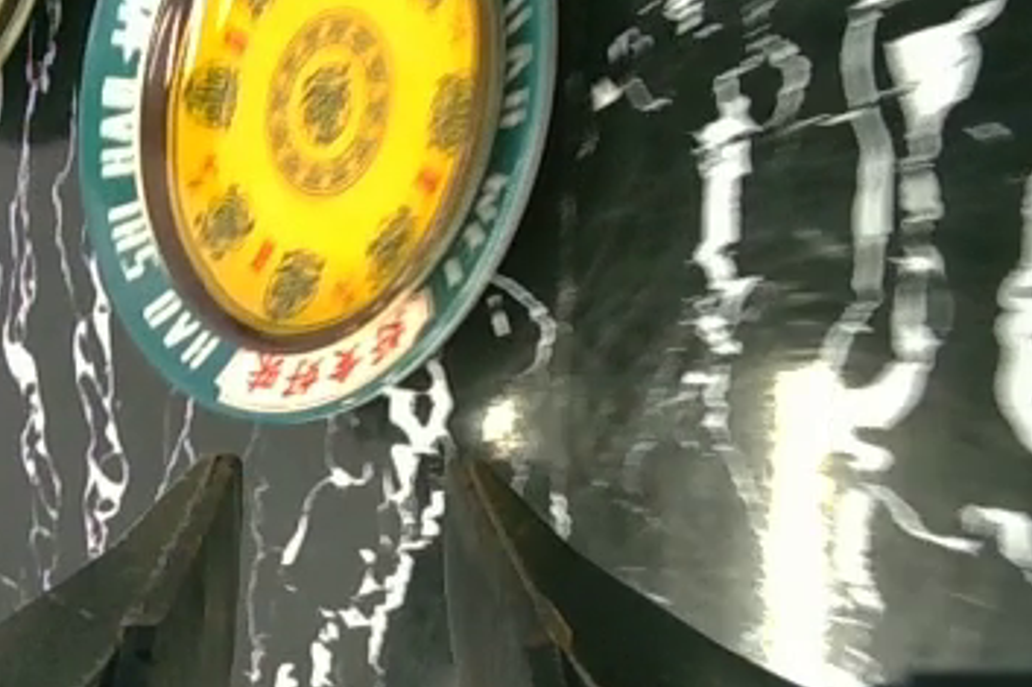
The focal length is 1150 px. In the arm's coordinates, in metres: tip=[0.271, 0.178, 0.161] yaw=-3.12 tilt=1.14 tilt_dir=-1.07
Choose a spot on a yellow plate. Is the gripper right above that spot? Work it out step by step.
Yellow plate: at (325, 83)
Spot straight below the gripper: (816, 453)
Offset right in the picture ~ -0.133 m
Offset up in the picture ~ 0.108 m
Picture right, in the arm's axes = (cos(yaw), sin(yaw)) = (cos(-3.12), sin(-3.12)) = (-1.000, -0.022)
Picture up, in the arm's axes = (-sin(yaw), cos(yaw)) = (0.022, -1.000)
Move = offset right * picture right + offset up * picture up = -0.133 * (-1.000, -0.022) + 0.108 * (0.022, -1.000) = (0.135, -0.105) m
New position = tip + move = (0.271, 0.178) + (0.135, -0.105) = (0.406, 0.073) m
Length of the move = sqrt(0.135**2 + (-0.105)**2) = 0.171 m
Lined up (within 0.02 m)? 0.171 >= 0.02, so no
